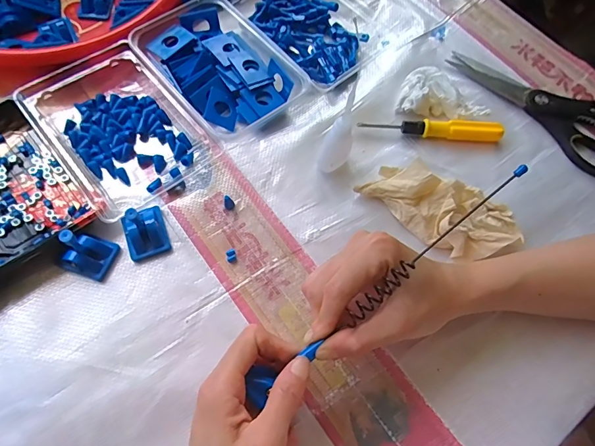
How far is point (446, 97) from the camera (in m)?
0.398
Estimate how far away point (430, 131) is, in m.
0.391
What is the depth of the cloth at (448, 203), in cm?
35.7
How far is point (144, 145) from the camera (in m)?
0.361
